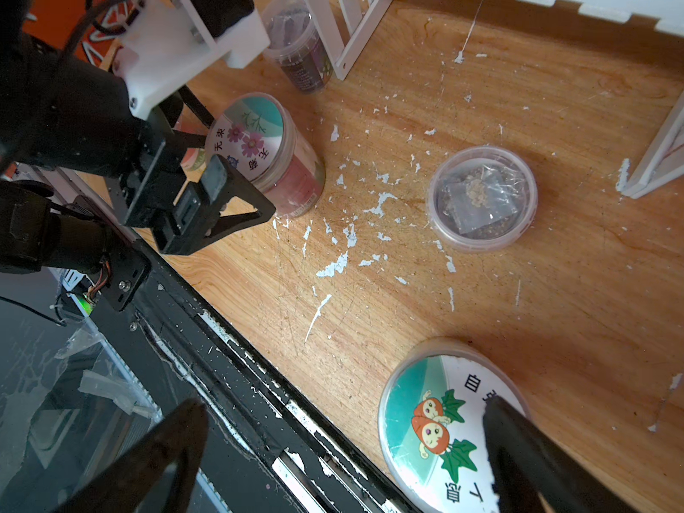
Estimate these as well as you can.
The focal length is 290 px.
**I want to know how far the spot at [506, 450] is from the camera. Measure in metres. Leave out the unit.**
0.084

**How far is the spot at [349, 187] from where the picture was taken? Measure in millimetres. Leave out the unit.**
300

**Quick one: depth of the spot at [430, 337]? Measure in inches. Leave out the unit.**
9.8

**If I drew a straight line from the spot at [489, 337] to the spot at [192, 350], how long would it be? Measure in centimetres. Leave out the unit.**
31.0

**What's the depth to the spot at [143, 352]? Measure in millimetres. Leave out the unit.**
351

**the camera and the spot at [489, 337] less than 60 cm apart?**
yep

